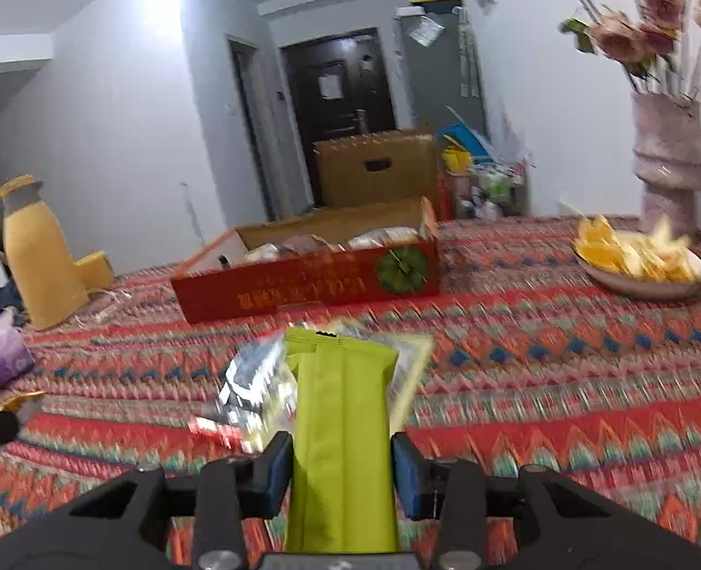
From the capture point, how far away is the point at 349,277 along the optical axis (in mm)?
455

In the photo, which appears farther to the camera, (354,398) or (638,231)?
(638,231)

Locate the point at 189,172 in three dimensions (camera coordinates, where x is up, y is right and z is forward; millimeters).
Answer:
(865, -1180, 2801)

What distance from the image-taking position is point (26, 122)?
2.73 metres

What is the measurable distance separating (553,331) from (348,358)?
26.1 centimetres

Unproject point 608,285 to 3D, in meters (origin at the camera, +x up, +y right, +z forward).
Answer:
(0.009, 0.285, 0.389)

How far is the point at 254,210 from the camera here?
350.6 centimetres

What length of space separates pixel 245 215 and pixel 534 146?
7.764 ft

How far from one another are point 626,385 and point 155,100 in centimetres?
323.0

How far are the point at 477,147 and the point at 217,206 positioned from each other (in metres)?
1.85

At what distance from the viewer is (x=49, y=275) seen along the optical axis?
0.65 meters

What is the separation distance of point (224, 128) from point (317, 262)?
3.02 meters

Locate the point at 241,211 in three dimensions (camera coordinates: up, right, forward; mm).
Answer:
(617, -886, 3247)

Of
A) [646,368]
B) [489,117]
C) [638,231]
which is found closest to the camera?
[646,368]

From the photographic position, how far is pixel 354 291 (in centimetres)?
46.2

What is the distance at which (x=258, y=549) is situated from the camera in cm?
18.9

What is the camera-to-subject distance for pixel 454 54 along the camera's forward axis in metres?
2.63

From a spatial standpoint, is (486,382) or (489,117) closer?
(486,382)

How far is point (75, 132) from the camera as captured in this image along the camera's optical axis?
2.75 meters

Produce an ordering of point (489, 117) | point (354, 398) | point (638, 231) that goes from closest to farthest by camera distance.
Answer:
point (354, 398) → point (638, 231) → point (489, 117)

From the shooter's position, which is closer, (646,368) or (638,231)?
(646,368)

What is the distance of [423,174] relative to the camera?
1.26 m

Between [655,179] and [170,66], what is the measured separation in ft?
9.94
